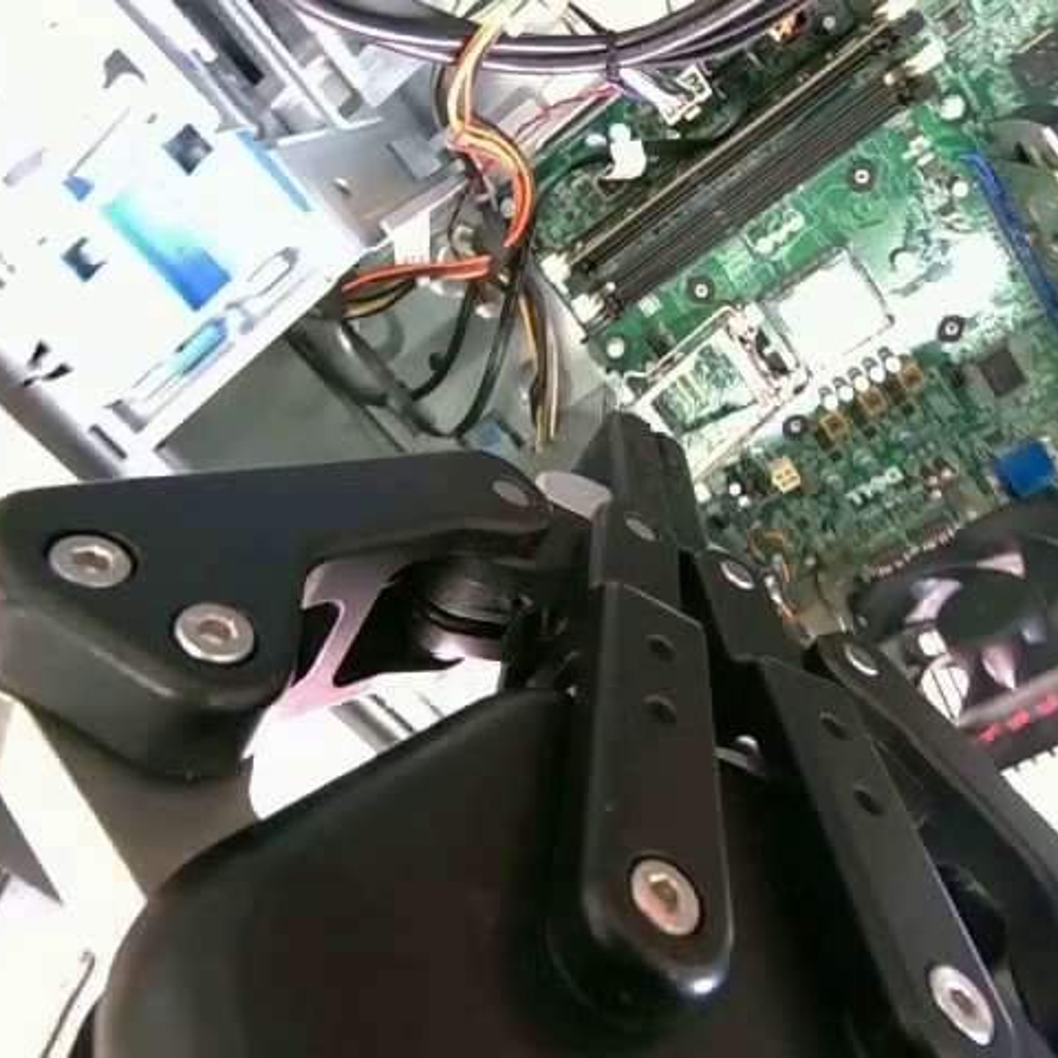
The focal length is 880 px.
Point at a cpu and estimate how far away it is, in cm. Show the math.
Position in the image: (829, 305)
Opposite edges: (790, 343), (871, 285)
Span in pixels = sqrt((871 - 790)^2 + (343 - 285)^2) = 100 px
Physical span ≈ 3.9 cm
Distance from the camera = focal length * physical span / span in pixels = 880 * 3.9 / 100 = 34.3 cm
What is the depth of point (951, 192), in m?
0.34
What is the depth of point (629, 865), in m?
0.06
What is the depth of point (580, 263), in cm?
34.9
